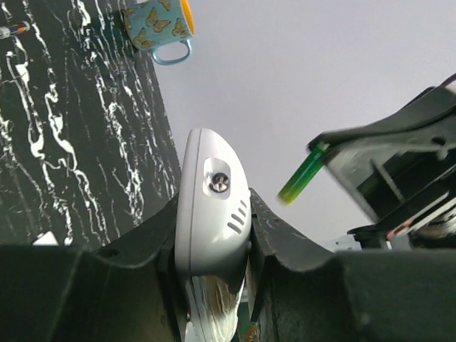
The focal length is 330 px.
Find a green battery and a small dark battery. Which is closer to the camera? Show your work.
Green battery: pixel (312, 165), depth ≈ 19.1 cm
Small dark battery: pixel (1, 32), depth ≈ 29.1 cm
Comparison: 19.1 < 29.1
Closer to the camera: green battery
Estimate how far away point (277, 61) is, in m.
0.754
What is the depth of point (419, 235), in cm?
31.2
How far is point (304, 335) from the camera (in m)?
0.051
